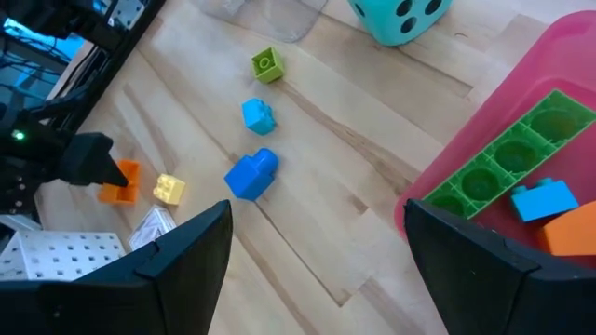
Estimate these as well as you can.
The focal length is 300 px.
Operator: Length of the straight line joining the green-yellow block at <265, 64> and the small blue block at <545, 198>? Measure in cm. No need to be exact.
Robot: 31 centimetres
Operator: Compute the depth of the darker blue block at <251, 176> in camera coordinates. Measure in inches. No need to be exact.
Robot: 13 inches
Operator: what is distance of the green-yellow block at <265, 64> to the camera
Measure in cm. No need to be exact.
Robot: 37 centimetres
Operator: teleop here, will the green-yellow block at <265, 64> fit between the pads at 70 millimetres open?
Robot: yes
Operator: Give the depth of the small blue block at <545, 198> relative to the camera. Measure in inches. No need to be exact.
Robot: 8 inches
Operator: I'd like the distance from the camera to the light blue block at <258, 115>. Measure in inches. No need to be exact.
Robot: 13 inches
